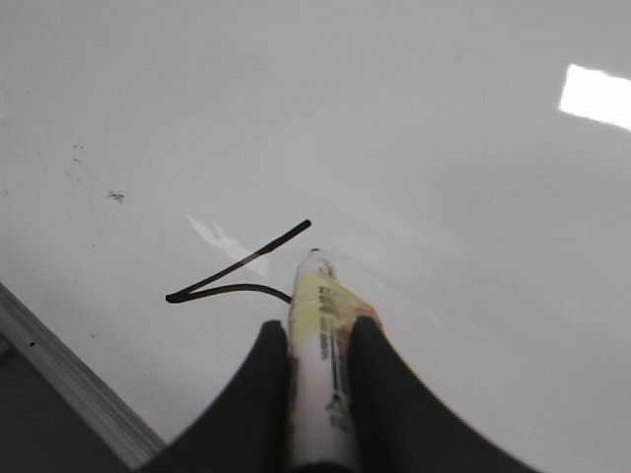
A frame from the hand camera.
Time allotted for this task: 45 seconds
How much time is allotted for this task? 45 seconds
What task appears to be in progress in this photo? A gripper appears to be writing or wiping on a flat surface with a held object.
From pixel column 142, row 26, how far is pixel column 487, row 225? In millimetres, please. Spell it out. Two hundred twelve millimetres
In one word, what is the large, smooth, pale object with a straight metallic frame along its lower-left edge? Whiteboard
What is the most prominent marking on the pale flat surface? It is a dark line that bends sharply at its left end, forming an open angle.
